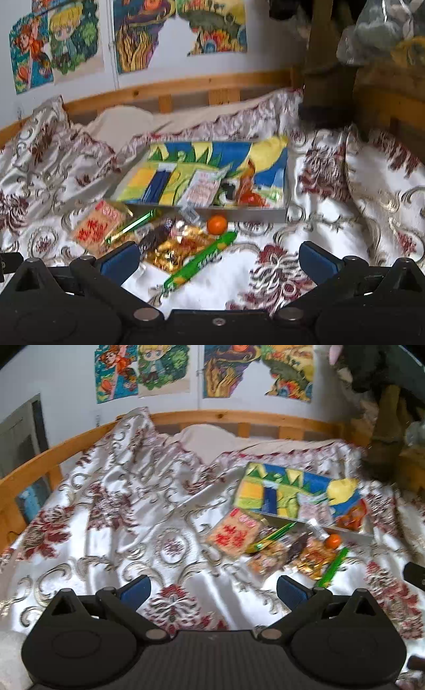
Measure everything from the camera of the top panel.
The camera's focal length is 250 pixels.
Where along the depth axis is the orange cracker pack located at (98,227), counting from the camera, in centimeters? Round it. About 40 centimeters.
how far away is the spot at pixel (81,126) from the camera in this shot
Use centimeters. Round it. It's about 84 centimeters away.
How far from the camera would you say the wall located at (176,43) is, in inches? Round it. It's about 35 inches away.
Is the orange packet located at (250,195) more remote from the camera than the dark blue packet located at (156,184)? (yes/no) no
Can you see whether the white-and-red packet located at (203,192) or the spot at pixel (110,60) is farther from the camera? That would be the spot at pixel (110,60).
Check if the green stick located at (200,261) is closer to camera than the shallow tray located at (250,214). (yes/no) yes
